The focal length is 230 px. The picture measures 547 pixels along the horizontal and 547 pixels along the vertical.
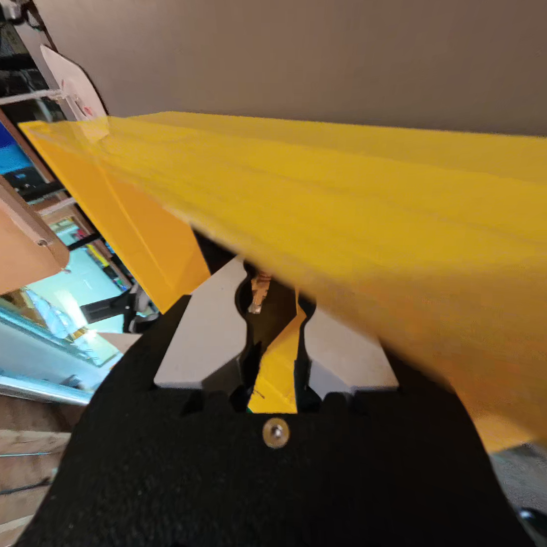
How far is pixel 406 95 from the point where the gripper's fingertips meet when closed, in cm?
9.6

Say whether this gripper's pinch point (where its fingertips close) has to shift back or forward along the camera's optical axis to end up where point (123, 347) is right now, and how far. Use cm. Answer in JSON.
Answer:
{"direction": "forward", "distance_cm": 28.6}

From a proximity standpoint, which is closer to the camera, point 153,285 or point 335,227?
point 335,227

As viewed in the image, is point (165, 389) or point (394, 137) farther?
point (394, 137)

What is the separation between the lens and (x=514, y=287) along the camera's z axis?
49mm

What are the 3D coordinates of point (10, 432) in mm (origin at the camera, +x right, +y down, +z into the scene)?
(-3759, 2280, 3282)

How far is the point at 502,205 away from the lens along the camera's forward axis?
61mm

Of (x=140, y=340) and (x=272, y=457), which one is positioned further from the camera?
(x=140, y=340)

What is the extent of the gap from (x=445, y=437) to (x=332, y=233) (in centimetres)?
5.5

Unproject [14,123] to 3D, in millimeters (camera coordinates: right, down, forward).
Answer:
(-1303, -755, 1153)

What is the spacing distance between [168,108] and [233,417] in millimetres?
254

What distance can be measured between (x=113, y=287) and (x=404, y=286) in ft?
17.576

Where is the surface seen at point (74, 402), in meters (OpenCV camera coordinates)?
(-3.906, 2.527, 4.498)

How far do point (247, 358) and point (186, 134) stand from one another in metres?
0.117

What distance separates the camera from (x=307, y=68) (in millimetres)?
110

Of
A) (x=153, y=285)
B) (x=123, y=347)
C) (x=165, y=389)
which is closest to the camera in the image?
(x=165, y=389)

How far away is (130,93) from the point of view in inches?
9.37

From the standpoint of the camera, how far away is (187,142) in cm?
11.3

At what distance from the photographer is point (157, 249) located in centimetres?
25.8

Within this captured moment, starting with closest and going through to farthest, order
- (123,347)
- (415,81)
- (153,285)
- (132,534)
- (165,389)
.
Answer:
1. (132,534)
2. (165,389)
3. (415,81)
4. (153,285)
5. (123,347)

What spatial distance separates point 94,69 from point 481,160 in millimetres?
386

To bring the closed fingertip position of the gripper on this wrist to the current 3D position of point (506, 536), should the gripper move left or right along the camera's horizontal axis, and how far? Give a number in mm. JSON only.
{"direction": "right", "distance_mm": 40}

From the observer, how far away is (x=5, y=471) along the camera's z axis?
325.5cm

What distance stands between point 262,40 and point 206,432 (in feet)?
0.549

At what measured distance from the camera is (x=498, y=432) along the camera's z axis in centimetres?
6.5

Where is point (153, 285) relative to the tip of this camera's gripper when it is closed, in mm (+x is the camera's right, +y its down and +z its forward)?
(-145, 32, 124)

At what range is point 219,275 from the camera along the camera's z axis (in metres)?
0.104
